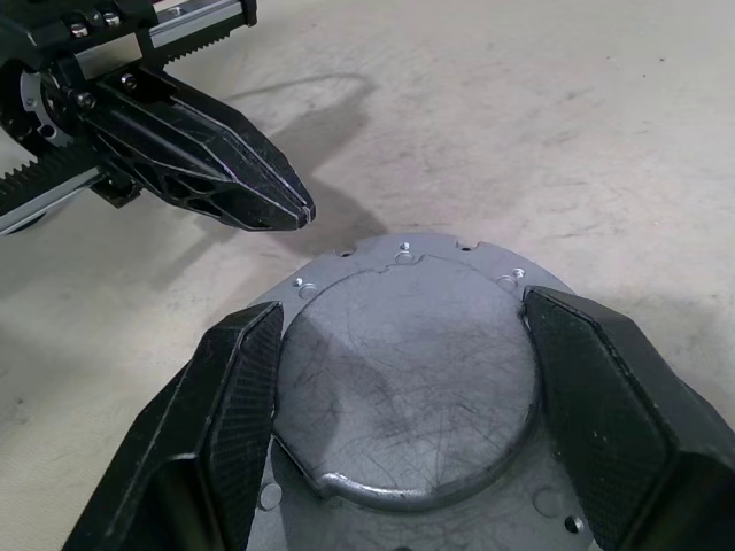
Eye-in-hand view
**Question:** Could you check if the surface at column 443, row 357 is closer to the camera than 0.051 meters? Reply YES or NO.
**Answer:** NO

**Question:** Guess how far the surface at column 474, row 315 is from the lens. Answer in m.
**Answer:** Roughly 0.100 meters.

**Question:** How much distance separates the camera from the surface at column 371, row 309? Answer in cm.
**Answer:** 10.4 centimeters from the camera.

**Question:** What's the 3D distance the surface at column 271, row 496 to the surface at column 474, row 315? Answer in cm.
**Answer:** 5.5 centimeters

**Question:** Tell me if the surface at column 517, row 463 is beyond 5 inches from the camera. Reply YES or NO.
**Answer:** NO

